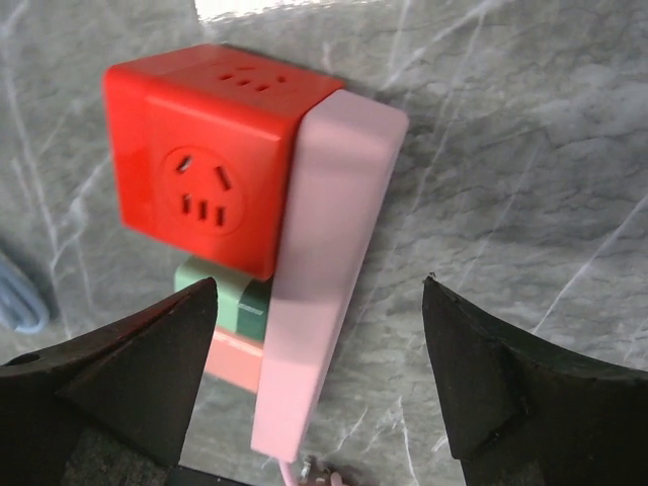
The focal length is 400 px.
Working right-to-left across the frame, which of the strip and the red cube at (203, 191) gets handled last, the strip or the red cube at (203, 191)? Answer: The red cube.
Which direction should the red cube at (203, 191) be nudged, right or left, to bring it sideways toward the strip in the picture? Answer: Right.
